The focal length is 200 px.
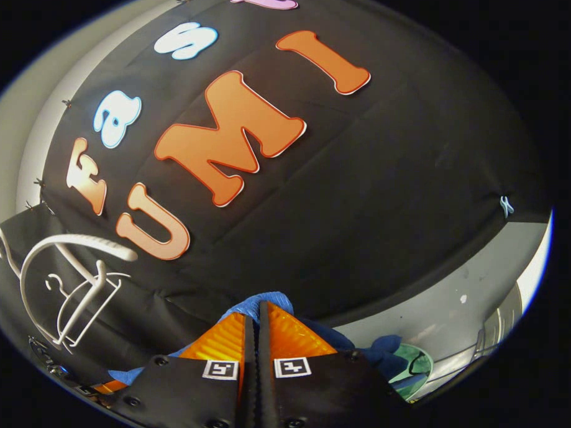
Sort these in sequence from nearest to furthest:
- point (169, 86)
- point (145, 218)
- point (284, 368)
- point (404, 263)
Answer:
point (284, 368) < point (169, 86) < point (145, 218) < point (404, 263)

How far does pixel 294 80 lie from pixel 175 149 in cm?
42.2

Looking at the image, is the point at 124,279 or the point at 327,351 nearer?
the point at 327,351

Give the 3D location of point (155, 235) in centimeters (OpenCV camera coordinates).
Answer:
(-48.7, 9.0, 63.6)

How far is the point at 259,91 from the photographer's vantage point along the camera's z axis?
0.453 meters

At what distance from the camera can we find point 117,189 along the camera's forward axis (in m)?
0.540

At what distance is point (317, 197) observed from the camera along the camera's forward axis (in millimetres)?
612

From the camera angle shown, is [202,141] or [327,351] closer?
[327,351]

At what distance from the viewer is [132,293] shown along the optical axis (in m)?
0.653

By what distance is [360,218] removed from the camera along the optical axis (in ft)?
2.160

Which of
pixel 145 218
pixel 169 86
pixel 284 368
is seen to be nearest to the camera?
pixel 284 368

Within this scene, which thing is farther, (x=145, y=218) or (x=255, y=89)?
(x=145, y=218)

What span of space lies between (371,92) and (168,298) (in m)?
1.206

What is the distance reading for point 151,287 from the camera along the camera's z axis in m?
0.693

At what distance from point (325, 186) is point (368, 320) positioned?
1.078 meters

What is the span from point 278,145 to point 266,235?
0.332m

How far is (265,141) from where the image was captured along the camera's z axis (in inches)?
20.51

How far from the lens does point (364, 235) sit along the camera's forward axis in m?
0.693

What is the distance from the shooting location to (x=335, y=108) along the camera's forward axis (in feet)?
1.585

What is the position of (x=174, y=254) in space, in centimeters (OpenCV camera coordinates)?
(-43.2, 18.4, 68.0)

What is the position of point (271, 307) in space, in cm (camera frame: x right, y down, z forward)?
(-0.8, 7.6, 13.0)

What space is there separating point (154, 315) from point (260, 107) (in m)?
1.089

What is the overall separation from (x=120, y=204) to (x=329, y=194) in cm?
75.4
